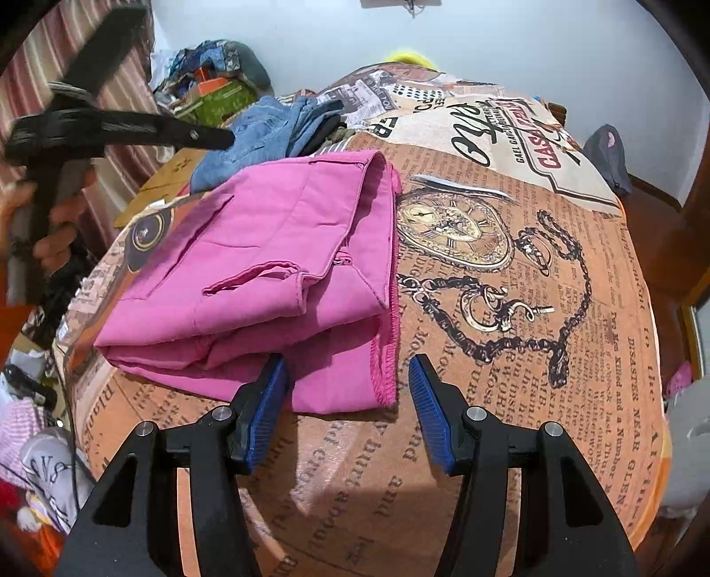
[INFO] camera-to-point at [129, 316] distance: 11.6 cm
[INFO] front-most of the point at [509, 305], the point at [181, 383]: The point at [181, 383]
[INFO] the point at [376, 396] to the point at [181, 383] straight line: 9.5 cm
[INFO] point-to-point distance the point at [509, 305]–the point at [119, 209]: 178.9 cm
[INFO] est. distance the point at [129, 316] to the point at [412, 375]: 14.8 cm
